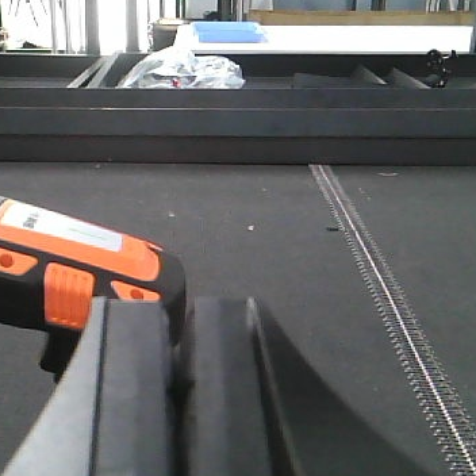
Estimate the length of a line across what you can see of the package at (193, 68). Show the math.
Real size ~ 27.3 cm
Endpoints: (133, 68), (240, 68)
Size in the image = 240 - 133 = 107 px
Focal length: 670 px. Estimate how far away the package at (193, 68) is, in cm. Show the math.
Depth = focal length * real size / size in the image = 670 * 27.3 / 107 = 170.9 cm
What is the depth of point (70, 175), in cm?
89.5
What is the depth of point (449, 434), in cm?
44.2
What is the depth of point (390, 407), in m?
0.466
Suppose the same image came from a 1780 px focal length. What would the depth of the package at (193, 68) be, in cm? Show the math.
Depth = focal length * real size / size in the image = 1780 * 27.3 / 107 = 454.1 cm
